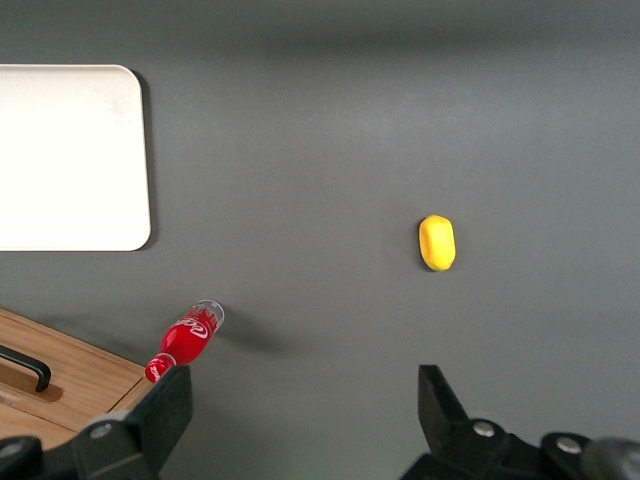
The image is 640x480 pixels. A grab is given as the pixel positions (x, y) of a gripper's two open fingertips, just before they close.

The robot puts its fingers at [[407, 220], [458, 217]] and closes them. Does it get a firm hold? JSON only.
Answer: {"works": false, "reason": "slips"}

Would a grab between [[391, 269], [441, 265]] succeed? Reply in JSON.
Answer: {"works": false, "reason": "finger_hits_object"}

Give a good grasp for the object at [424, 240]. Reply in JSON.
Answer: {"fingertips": [[412, 245], [456, 240]]}

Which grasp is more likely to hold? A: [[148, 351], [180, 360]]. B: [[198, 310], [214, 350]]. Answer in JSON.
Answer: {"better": "A", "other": "slips"}

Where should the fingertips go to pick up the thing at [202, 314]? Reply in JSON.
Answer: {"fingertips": [[162, 331], [181, 374]]}

